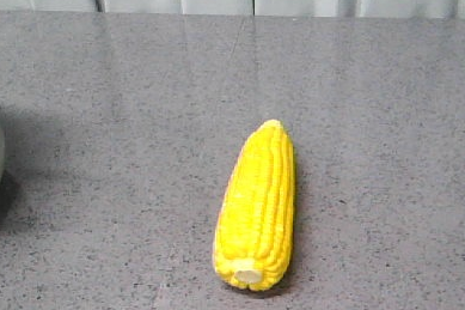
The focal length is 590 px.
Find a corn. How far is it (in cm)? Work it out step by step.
Pixel: (255, 228)
Endpoints: (224, 202), (293, 207)
Size in the image = sqrt((293 - 224)^2 + (207 - 202)^2) = 69 px
True size: about 4.8 cm
Distance from the camera = focal length * true size / size in the image = 590 * 4.8 / 69 = 41.0 cm
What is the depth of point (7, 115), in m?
0.567
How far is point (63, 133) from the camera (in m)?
0.542
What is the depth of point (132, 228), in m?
0.443
